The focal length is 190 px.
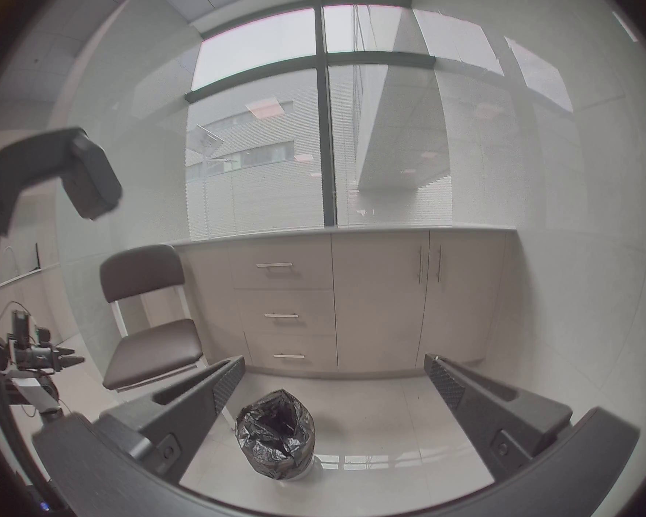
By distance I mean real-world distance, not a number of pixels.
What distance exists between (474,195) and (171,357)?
160.9 centimetres

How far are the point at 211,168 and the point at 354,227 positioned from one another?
1240 millimetres

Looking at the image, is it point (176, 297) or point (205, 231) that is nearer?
point (176, 297)

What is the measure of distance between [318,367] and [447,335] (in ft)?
2.053

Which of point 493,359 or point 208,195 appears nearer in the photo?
point 493,359

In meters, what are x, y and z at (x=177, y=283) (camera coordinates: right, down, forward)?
(-0.673, 0.111, 0.742)

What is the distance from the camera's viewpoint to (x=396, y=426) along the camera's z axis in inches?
23.39

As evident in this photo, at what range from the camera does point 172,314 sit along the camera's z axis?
903 mm

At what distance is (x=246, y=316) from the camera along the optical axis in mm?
831

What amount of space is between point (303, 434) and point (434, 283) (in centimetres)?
69.8

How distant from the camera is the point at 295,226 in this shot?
124.6cm

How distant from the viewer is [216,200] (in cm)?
130.4

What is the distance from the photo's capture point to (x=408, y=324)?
734 millimetres

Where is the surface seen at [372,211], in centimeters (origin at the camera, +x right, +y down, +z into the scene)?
(30.0, -29.0, 111.9)

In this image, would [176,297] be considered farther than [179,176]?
No

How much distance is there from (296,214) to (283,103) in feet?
2.564

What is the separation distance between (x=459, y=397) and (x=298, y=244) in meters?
0.693

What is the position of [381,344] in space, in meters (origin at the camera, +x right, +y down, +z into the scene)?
(0.258, 0.381, 0.771)

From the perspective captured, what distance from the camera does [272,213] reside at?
123.7 cm

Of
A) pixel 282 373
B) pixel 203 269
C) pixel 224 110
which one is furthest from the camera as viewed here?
pixel 224 110

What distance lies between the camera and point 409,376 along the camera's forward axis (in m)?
0.865

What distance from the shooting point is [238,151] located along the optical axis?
3.863 ft

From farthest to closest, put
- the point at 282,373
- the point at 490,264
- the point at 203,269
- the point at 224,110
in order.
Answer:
1. the point at 224,110
2. the point at 282,373
3. the point at 203,269
4. the point at 490,264
